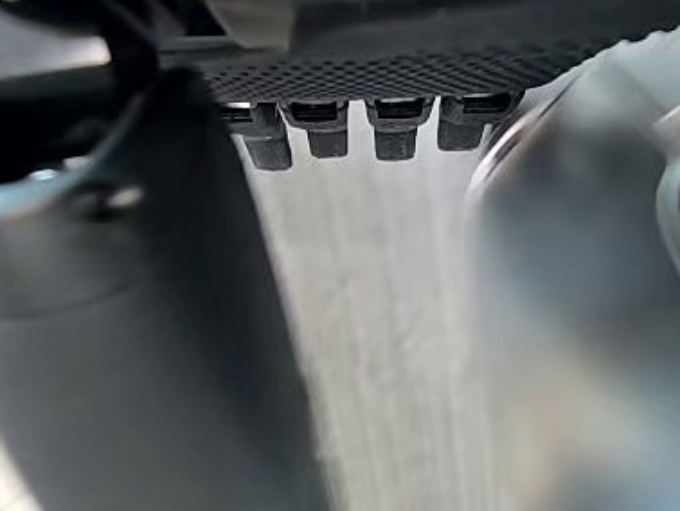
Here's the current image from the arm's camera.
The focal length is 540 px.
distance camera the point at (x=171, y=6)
5.5 cm.

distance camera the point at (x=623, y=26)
6.1 cm.

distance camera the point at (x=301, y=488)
7.3 cm.

